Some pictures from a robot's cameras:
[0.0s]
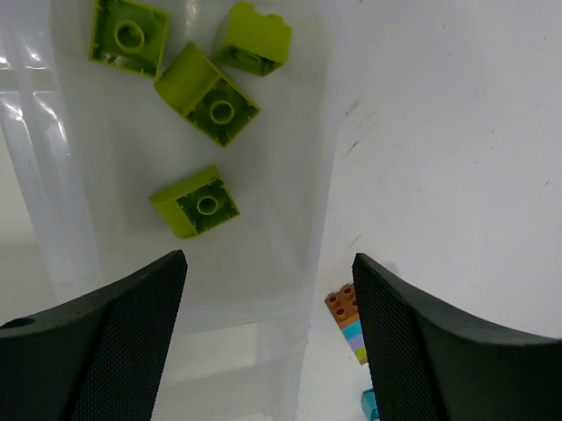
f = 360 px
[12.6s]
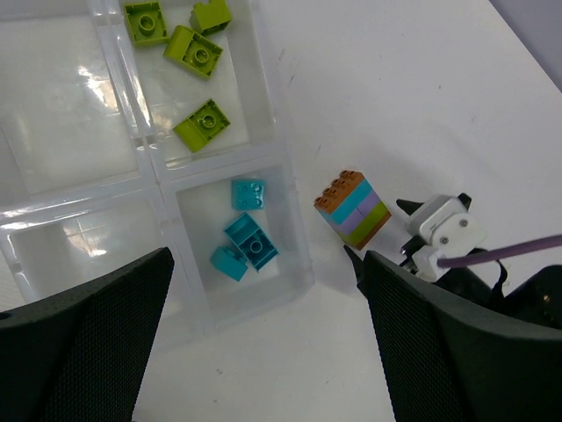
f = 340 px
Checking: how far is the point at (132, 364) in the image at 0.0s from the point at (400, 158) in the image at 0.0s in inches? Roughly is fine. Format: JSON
{"result_in": 9}
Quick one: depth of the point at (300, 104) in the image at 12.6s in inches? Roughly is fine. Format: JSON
{"result_in": 16}
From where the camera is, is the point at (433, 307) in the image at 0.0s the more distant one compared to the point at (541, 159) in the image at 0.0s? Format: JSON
{"result": false}
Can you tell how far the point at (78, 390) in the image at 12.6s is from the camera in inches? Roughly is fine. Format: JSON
{"result_in": 3}
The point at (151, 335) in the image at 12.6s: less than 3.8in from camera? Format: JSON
{"result": false}
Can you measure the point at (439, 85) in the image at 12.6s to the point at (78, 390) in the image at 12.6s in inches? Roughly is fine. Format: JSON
{"result_in": 21}
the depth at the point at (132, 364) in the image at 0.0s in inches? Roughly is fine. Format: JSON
{"result_in": 4}
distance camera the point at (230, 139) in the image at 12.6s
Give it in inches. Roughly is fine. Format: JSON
{"result_in": 15}
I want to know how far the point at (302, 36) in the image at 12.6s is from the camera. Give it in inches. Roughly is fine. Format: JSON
{"result_in": 15}
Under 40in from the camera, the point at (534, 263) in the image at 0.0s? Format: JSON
{"result": true}
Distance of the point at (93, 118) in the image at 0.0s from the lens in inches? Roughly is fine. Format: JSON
{"result_in": 8}
